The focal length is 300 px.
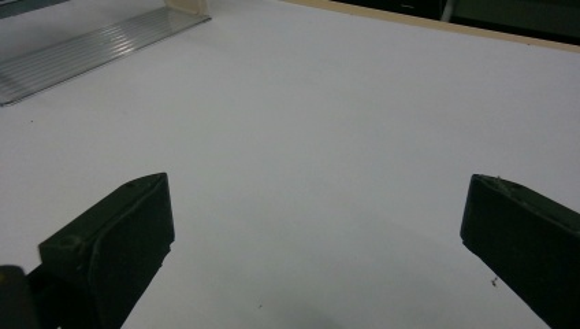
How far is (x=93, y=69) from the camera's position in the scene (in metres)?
0.302

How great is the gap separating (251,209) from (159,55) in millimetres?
236

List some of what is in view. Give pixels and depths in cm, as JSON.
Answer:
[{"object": "rack", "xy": [89, 44], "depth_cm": 34.1}]

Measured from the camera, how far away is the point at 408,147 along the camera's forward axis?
20.8 centimetres

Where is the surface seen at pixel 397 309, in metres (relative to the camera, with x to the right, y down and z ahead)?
(0.049, 0.066, 0.134)

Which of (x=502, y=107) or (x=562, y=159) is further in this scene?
(x=502, y=107)

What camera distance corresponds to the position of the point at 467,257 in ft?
0.492

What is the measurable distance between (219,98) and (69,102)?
134 millimetres

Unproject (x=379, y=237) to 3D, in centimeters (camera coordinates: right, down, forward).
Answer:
(4.8, 4.0, 15.9)

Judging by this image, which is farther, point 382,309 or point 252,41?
point 252,41

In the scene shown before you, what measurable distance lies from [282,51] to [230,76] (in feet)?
0.228

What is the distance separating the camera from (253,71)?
0.290 m

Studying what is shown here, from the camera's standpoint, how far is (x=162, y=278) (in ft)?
0.482

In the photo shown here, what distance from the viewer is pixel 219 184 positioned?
18.9 centimetres

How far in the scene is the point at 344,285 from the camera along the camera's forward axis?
142mm

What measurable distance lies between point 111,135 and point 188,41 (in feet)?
0.550

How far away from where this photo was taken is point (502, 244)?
0.074 m

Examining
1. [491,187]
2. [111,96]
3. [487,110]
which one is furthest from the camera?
[111,96]
